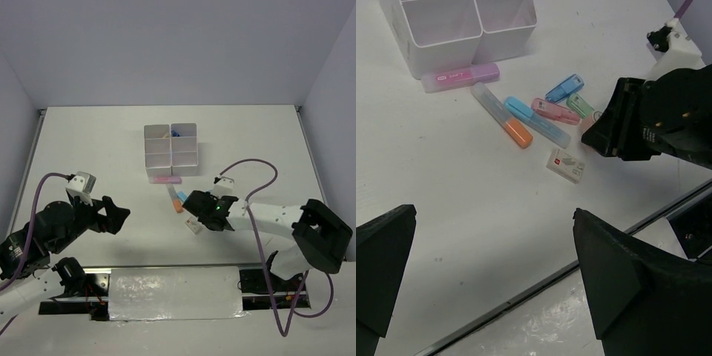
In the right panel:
Query: Distance from the end of the fingers to the metal rail seen at (547, 284), please.
A. 1143 mm B. 137 mm C. 278 mm D. 564 mm
Result: C. 278 mm
Query: Tell me the sideways offset of the white eraser seen at (565, 164) relative to the end effector.
A. right: 95 mm B. left: 95 mm
Result: A. right: 95 mm
Query: What's the forward offset of the white eraser seen at (565, 164) from the fingertips along the tool axis?
A. 117 mm B. 214 mm
Result: B. 214 mm
